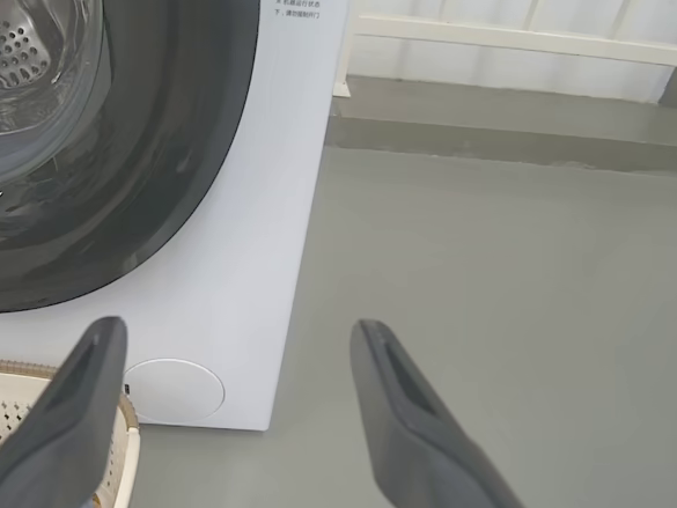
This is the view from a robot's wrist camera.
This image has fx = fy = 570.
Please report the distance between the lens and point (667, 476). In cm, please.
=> It's roughly 67.6 centimetres from the lens.
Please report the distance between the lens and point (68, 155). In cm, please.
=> It's roughly 35.5 centimetres from the lens.
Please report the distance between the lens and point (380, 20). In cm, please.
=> It's roughly 112.5 centimetres from the lens.
